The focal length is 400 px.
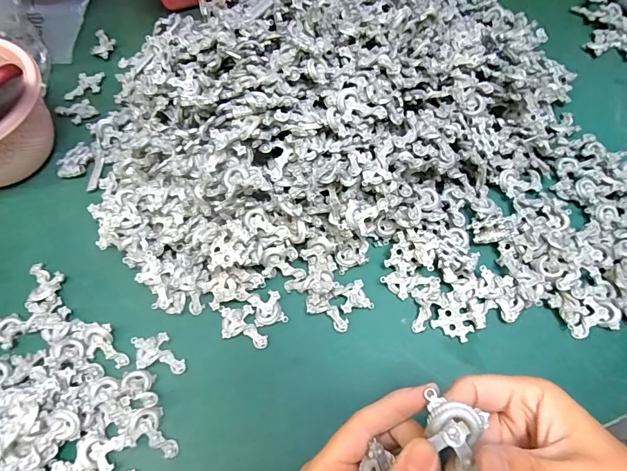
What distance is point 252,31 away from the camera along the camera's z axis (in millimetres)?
398

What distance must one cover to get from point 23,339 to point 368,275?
1.014 feet

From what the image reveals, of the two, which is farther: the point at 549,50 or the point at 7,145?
the point at 549,50

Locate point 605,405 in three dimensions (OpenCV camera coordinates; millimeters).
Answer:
(240, 140, 332)

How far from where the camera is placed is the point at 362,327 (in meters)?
0.354

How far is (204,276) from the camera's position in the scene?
1.202 ft

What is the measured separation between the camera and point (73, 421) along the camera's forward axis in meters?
0.298

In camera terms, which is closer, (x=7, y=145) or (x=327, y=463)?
(x=327, y=463)

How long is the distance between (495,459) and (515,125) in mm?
374

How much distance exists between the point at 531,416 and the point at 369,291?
181mm

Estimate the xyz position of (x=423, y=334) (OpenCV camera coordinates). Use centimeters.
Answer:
(9.6, 8.6, 35.3)

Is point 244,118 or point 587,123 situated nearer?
point 244,118

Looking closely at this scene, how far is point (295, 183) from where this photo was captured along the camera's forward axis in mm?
344

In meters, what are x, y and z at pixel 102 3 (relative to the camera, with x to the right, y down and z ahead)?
(-0.281, -0.308, 0.538)

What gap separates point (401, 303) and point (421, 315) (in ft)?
0.068

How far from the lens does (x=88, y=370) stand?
1.081 feet

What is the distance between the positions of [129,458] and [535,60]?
57.5 cm

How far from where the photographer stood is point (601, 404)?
0.332m

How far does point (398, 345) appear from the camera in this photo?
1.148 ft

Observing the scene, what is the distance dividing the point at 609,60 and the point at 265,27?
0.436 meters

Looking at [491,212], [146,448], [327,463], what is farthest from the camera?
[491,212]

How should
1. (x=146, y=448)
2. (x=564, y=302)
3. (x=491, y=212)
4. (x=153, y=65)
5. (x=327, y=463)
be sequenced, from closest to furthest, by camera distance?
1. (x=327, y=463)
2. (x=146, y=448)
3. (x=564, y=302)
4. (x=491, y=212)
5. (x=153, y=65)

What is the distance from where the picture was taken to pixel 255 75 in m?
0.370
